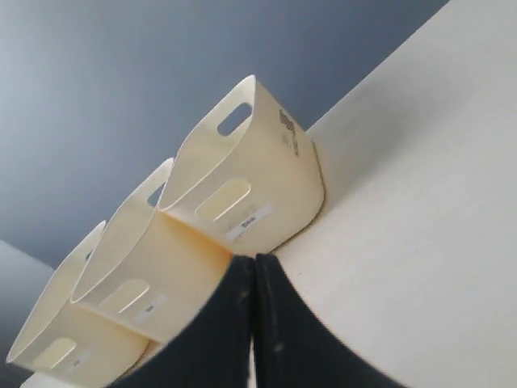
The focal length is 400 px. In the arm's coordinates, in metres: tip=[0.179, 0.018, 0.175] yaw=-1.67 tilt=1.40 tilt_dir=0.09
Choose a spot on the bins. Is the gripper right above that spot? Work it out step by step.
Bins: at (242, 174)
Spot straight below the gripper: below the image
Gap right in the image ≈ -0.122 m
Gap up in the image ≈ 0.283 m
Image right, in the arm's axes = (cos(yaw), sin(yaw)) = (cos(-1.67), sin(-1.67)) = (-0.099, -0.995)
Image up, in the arm's axes = (-sin(yaw), cos(yaw)) = (0.995, -0.099)
Move = gap right × image right + gap up × image up = -0.122 × (-0.099, -0.995) + 0.283 × (0.995, -0.099) = (0.294, 0.093) m
New position = tip + move = (0.179, 0.018) + (0.294, 0.093) = (0.473, 0.111) m
Length of the move = √(0.294² + 0.093²) = 0.308 m
Lined up (within 0.02 m)? 0.308 ≥ 0.02, so no
